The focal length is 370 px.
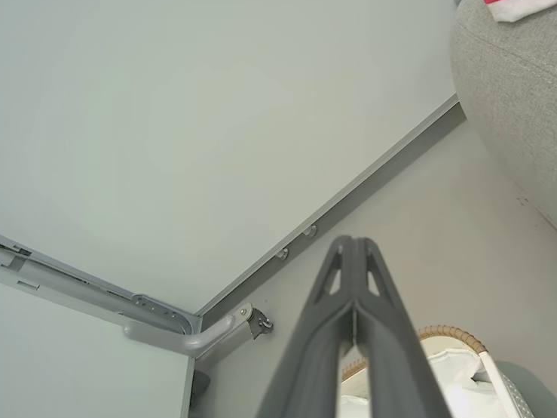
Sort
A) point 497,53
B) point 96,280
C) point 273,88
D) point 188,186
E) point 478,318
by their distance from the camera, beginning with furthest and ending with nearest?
point 96,280, point 188,186, point 273,88, point 478,318, point 497,53

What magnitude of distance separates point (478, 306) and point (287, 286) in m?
0.493

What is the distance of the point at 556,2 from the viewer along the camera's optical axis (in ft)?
0.739

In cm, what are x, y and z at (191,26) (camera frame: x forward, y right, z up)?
(62.0, -13.5, 29.0)

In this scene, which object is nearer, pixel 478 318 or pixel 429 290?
pixel 478 318

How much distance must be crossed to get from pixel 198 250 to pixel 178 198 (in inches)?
5.86

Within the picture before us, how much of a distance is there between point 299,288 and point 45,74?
625mm

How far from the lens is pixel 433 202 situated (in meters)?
0.679

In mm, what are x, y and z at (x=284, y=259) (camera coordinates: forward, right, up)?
(987, 19, -133)

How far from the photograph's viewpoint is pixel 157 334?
878 mm

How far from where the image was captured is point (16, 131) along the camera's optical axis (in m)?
0.712

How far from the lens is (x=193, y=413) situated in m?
0.948

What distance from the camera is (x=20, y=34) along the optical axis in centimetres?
61.6

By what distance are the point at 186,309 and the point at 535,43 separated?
970 millimetres

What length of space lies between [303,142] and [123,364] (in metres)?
0.583

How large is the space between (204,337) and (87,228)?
1.145ft

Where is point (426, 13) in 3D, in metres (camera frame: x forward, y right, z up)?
(0.600, 0.251, 0.333)

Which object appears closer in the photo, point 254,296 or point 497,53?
point 497,53

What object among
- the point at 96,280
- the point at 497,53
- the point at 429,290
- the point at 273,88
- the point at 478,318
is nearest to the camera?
the point at 497,53

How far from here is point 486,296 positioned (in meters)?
0.501

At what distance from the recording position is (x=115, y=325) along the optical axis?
2.790 feet

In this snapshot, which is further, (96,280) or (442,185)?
(96,280)

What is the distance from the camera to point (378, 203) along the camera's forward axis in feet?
2.651
